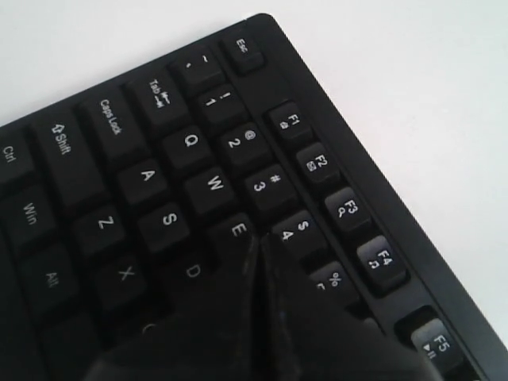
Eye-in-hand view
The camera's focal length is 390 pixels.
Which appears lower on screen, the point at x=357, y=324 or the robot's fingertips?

The point at x=357, y=324 is lower in the image.

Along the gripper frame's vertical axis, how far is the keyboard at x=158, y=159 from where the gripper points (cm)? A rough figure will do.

Move 3 cm up.

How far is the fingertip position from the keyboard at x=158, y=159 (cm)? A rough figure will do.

Something like 6 cm.

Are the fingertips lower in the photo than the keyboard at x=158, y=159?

Yes.

